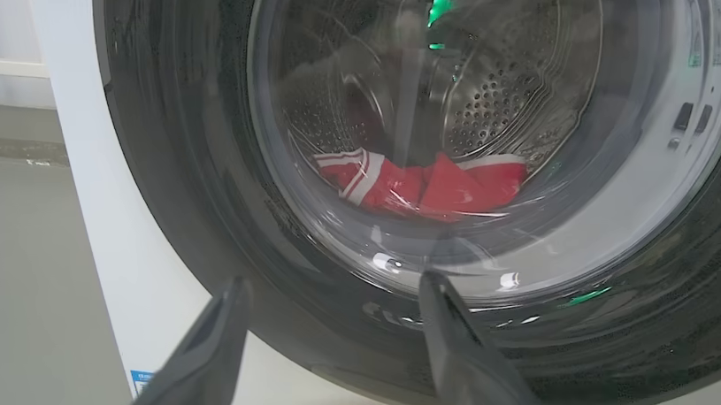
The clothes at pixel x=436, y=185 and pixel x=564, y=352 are 7.1 inches apart.
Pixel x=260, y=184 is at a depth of 13.1 inches.
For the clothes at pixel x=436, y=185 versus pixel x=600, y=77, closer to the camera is pixel x=600, y=77.
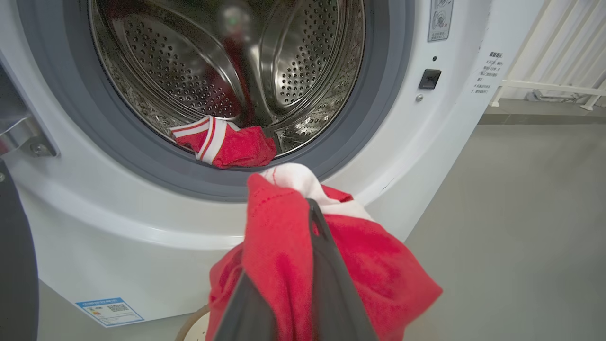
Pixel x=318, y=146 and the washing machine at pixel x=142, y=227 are 9.6 inches apart.
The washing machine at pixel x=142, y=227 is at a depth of 11.0 inches.
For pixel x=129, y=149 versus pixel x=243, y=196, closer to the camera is pixel x=129, y=149.
